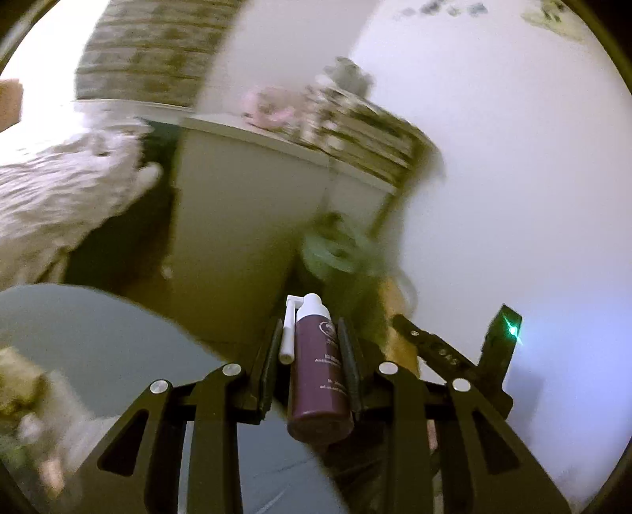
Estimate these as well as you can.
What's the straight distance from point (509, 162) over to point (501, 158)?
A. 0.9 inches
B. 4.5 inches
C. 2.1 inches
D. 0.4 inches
A
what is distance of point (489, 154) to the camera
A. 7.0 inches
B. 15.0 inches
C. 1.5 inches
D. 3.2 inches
B
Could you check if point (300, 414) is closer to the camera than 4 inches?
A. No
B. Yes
B
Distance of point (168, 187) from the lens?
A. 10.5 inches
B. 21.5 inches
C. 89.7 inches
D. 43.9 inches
D
